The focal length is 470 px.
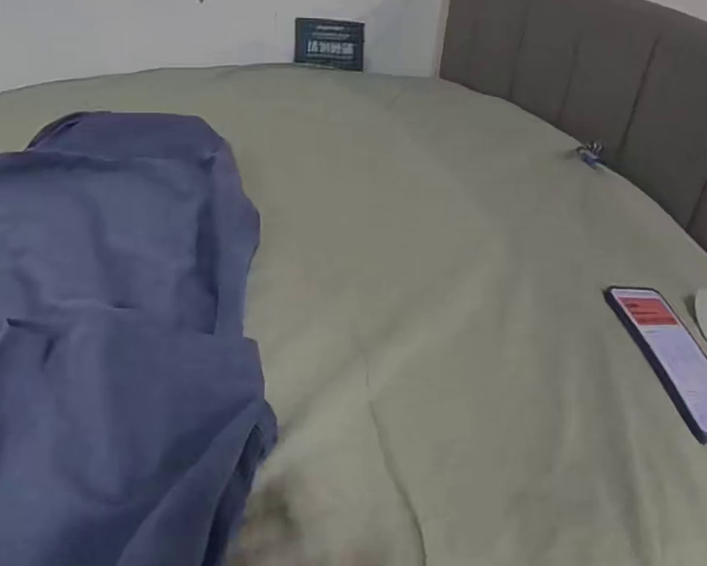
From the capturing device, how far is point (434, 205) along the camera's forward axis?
456 mm

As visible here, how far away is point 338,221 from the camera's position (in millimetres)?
397

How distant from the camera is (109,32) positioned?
3.002 ft

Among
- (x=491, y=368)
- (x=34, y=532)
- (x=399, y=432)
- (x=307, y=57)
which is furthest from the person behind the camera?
(x=307, y=57)

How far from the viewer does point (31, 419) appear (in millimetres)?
192

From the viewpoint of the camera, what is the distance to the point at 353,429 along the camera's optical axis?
23.3cm

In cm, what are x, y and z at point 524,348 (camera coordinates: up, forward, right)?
(-3.9, 31.4, 11.9)

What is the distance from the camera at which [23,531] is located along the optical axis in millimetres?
149

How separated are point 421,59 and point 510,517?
48.64 inches

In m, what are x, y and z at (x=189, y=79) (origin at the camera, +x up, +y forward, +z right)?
(0.409, 0.832, -0.287)

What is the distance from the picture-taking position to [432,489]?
0.703 ft

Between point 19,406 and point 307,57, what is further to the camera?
point 307,57

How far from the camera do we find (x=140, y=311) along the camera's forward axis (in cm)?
26.7

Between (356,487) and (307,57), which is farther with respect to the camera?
(307,57)

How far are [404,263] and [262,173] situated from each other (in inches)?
7.09

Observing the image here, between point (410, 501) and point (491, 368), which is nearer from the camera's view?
point (410, 501)

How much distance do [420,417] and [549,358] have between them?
12.0 cm

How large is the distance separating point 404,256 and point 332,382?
0.149m

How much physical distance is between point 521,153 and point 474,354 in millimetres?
424

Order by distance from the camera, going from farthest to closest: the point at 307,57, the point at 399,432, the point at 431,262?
the point at 307,57
the point at 431,262
the point at 399,432

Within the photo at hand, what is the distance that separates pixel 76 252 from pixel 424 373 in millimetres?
257

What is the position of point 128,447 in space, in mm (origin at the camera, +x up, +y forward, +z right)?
(-78, 197, -108)

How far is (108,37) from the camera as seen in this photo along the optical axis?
91.8 centimetres
